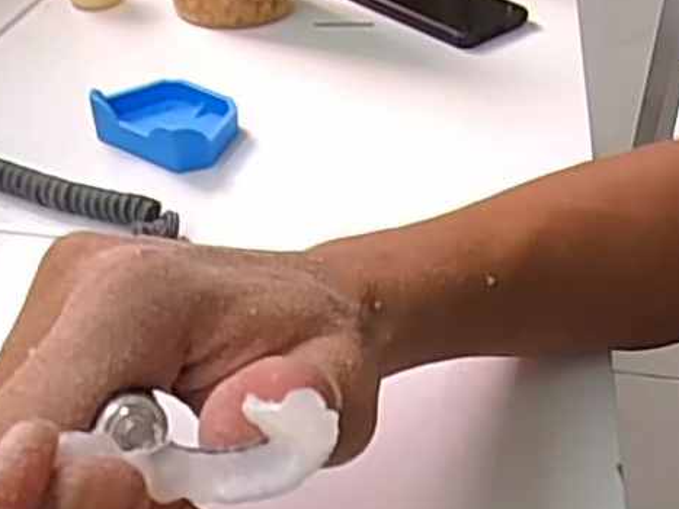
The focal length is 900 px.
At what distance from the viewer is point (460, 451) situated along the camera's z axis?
0.35m

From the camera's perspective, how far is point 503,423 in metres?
0.36

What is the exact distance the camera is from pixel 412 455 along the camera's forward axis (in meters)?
0.35

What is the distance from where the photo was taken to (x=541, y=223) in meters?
0.33

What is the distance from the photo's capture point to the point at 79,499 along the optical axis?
0.16m

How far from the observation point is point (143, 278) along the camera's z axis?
0.21 m

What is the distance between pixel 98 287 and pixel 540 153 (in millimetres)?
448

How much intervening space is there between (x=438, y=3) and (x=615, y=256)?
41.5cm

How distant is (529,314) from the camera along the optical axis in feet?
1.06

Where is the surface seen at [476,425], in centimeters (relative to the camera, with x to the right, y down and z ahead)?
(5.6, 6.8, 35.9)

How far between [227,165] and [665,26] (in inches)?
53.63

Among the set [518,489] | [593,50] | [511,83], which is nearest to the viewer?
[518,489]

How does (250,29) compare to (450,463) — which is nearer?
(450,463)

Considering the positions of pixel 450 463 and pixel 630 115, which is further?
pixel 630 115

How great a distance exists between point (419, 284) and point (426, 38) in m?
0.39

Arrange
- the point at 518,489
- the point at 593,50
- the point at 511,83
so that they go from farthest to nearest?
the point at 593,50
the point at 511,83
the point at 518,489

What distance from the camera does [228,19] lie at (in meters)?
0.64

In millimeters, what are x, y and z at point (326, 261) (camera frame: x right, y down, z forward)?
(-3, 2, 279)

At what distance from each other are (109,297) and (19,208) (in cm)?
28.2

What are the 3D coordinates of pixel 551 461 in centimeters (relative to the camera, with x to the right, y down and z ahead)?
(8.4, 8.1, 34.8)

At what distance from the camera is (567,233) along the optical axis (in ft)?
1.09

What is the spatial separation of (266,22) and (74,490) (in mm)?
534
